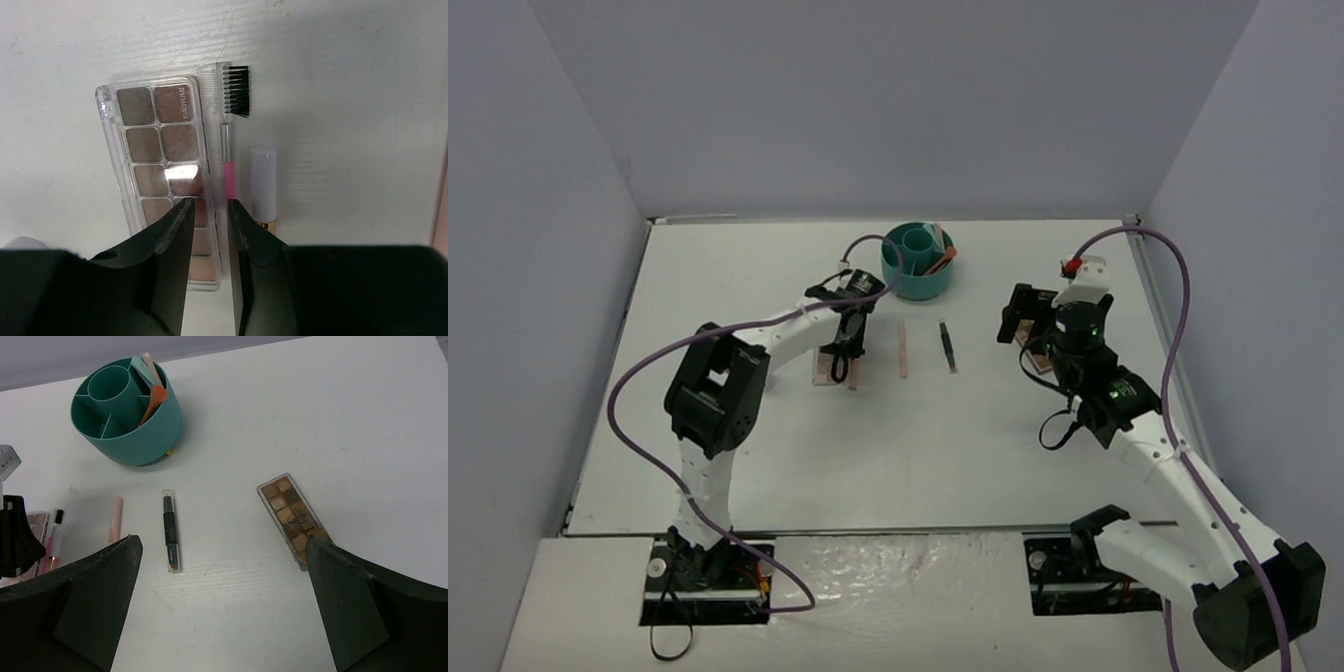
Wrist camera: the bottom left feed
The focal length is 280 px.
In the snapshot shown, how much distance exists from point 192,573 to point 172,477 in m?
0.153

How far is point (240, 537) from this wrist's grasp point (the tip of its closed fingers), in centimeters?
23.2

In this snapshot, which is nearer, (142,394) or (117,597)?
(117,597)

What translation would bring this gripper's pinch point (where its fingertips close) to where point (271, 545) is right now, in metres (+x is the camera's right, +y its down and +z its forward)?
(0.066, 0.036, 0.218)

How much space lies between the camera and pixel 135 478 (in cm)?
44.5

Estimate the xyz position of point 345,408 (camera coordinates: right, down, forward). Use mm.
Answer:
(192, -146, 424)

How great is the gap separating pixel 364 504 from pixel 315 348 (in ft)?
0.975

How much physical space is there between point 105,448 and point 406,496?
412 millimetres

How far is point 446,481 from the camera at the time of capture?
35.6 centimetres

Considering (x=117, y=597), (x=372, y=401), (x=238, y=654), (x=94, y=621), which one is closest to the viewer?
(x=94, y=621)

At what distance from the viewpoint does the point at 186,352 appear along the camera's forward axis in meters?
0.556

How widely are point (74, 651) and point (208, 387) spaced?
477 millimetres

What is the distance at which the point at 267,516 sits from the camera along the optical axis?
15.04 inches

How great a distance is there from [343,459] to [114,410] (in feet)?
1.072

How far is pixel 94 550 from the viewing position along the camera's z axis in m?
0.410

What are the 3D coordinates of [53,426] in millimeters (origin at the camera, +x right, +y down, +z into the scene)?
(-325, -148, 525)

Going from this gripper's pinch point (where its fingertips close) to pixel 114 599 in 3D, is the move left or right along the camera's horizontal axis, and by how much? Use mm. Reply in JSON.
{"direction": "left", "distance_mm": 45}

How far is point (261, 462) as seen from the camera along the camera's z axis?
1.361ft

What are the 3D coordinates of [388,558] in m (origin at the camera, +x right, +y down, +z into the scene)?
(0.205, 0.068, 0.335)

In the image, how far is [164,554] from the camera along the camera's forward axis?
0.389m

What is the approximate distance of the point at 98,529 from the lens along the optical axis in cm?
42.3

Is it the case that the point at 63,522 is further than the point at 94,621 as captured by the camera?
Yes

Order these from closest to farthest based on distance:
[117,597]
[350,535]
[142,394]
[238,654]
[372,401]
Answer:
[117,597] < [238,654] < [350,535] < [142,394] < [372,401]

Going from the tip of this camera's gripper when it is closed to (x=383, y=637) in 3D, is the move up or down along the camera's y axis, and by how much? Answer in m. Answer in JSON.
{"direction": "down", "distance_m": 0.017}

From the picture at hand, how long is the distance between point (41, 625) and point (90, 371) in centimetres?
64.5

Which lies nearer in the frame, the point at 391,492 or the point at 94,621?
the point at 94,621

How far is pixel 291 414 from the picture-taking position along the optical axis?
1.436 feet
